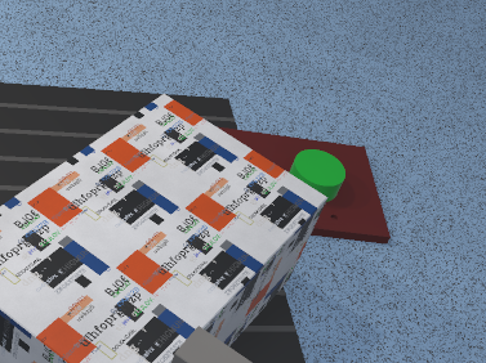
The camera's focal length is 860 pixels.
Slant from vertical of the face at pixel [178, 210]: 90°
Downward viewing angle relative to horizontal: 41°
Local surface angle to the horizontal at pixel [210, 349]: 0°
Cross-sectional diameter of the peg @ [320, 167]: 4.7 cm
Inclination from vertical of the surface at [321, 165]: 90°
